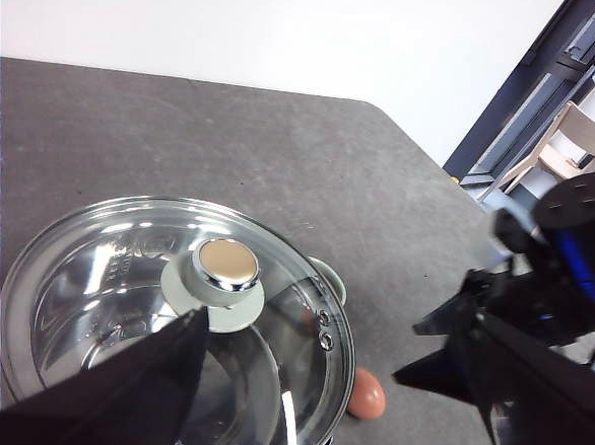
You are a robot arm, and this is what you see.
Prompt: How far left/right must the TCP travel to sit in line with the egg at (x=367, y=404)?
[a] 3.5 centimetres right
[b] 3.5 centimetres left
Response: [a] 3.5 centimetres right

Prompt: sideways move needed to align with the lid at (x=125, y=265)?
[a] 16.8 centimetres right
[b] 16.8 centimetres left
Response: [b] 16.8 centimetres left

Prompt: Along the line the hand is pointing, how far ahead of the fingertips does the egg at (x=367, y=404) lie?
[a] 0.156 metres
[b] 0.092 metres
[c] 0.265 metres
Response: [c] 0.265 metres

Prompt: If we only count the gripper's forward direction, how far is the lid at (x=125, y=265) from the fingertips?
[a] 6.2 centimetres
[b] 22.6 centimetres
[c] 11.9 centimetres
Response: [b] 22.6 centimetres

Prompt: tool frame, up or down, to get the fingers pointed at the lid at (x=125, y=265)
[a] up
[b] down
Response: [b] down

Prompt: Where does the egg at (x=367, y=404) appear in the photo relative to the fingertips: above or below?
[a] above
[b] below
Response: [b] below

